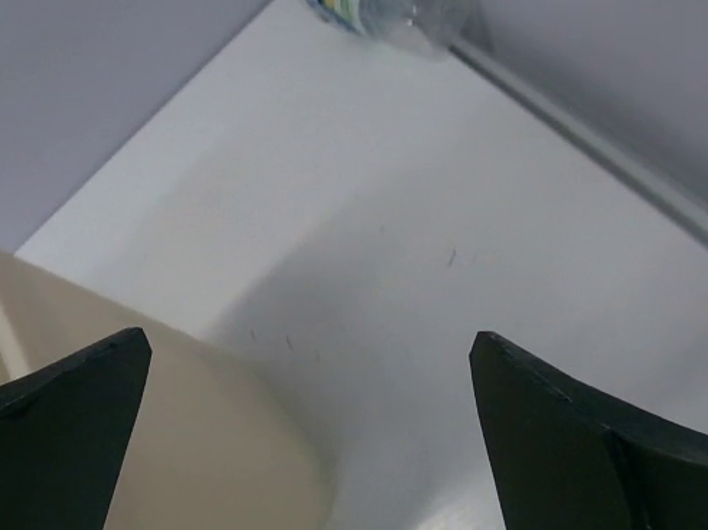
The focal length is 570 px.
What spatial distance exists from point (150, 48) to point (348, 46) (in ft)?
0.66

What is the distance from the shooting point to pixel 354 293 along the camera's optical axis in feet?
1.50

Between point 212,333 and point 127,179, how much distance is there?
0.719 ft

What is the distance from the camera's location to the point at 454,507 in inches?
14.78

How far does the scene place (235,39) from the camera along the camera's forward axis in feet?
1.99

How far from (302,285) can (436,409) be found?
0.15 metres

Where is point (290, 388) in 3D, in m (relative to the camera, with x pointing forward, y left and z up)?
(0.448, 0.051, -0.098)

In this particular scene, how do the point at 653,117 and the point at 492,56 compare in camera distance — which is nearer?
the point at 653,117

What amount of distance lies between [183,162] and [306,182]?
14.9cm

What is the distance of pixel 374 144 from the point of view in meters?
0.50

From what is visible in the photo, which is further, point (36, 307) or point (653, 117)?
point (653, 117)

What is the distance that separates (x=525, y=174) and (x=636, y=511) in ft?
1.29

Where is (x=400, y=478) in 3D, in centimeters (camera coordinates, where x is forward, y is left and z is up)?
(39.4, -3.2, -15.0)

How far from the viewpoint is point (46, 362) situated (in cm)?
21.1

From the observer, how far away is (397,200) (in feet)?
1.54

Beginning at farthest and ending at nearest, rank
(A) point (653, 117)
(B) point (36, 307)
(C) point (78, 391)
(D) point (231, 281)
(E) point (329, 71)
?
(E) point (329, 71) → (D) point (231, 281) → (A) point (653, 117) → (B) point (36, 307) → (C) point (78, 391)

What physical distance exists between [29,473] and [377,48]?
1.661 feet

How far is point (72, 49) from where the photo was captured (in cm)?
52.2

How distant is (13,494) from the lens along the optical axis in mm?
87

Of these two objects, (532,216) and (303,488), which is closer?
(303,488)

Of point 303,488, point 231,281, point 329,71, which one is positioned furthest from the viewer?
point 329,71

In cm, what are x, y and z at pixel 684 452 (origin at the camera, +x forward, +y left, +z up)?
(7.2, -4.2, -2.4)

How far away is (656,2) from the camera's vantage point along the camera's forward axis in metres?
0.33
